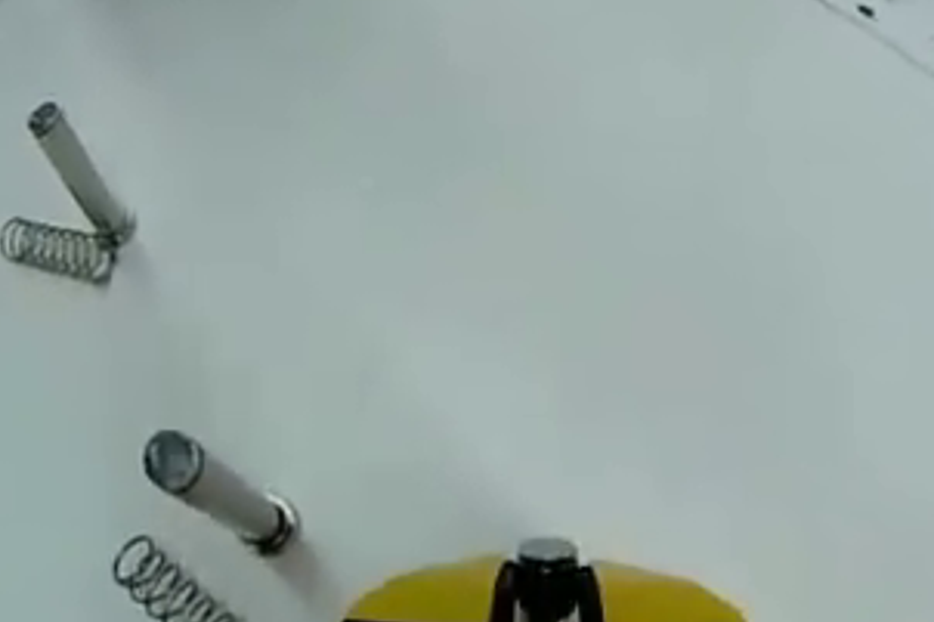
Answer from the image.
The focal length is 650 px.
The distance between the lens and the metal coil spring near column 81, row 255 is 186 mm.
